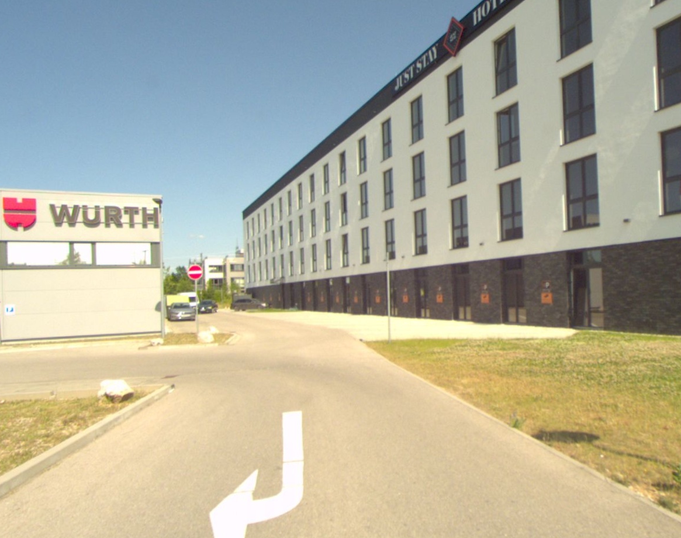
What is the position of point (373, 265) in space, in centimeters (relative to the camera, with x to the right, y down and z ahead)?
(254, -22, 3627)

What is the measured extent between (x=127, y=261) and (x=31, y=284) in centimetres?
379

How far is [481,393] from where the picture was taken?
8.29 meters

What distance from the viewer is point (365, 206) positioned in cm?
3846

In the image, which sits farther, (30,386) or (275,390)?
(30,386)

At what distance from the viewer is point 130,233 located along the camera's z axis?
26291 millimetres

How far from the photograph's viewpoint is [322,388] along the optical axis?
10.4 m

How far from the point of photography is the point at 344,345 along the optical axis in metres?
18.1

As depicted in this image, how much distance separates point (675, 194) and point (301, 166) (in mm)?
41242

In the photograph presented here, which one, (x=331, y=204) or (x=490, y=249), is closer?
(x=490, y=249)

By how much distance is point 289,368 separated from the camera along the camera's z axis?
13772 millimetres

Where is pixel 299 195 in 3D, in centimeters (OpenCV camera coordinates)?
(-352, -723, 5409)

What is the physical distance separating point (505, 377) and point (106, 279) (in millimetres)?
21323

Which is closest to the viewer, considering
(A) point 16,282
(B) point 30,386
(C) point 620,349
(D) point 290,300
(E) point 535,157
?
(C) point 620,349

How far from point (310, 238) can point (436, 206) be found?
24007 millimetres

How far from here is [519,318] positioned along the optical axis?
21.8 metres

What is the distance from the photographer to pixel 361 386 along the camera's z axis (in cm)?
1014

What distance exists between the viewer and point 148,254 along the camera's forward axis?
2657 cm

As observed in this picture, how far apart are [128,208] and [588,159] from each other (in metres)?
20.2

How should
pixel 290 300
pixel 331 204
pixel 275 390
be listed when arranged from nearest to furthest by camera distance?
pixel 275 390 < pixel 331 204 < pixel 290 300

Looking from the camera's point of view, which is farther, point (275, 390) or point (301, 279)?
point (301, 279)

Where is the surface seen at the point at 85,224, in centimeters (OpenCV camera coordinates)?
(-1114, -193, 2574)

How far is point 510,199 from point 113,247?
59.7ft
